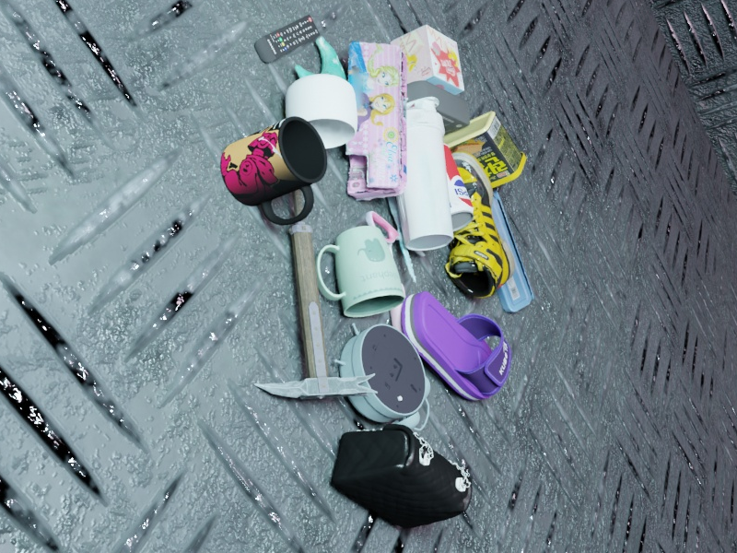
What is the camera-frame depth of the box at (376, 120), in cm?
120.3
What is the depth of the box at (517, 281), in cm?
150.5
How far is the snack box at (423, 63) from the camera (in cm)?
140.6
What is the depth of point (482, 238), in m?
1.32
